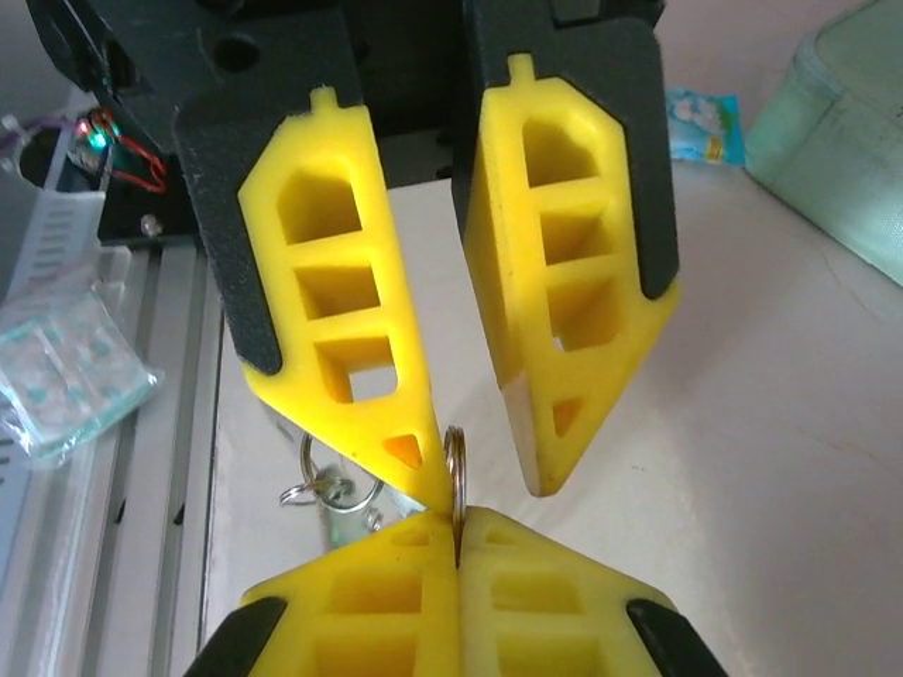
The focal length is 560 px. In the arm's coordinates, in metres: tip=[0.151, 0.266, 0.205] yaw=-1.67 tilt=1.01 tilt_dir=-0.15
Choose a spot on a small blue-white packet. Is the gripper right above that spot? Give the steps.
Small blue-white packet: at (703, 120)
Where the gripper would land: (422, 622)
Gap right in the picture: about 0.209 m
Gap up in the picture: about 0.350 m
Picture right, in the arm's axes = (cos(yaw), sin(yaw)) = (cos(-1.67), sin(-1.67)) = (-0.099, -0.995)
Picture up, in the arm's axes = (-sin(yaw), cos(yaw)) = (0.995, -0.099)
Move = gap right * picture right + gap up * picture up = 0.209 * (-0.099, -0.995) + 0.350 * (0.995, -0.099) = (0.328, -0.243) m
Target = tip + move = (0.151, 0.266) + (0.328, -0.243) = (0.479, 0.023) m
Length of the move = sqrt(0.328^2 + (-0.243)^2) = 0.408 m
Lined up (within 0.02 m)? 0.408 >= 0.02, so no
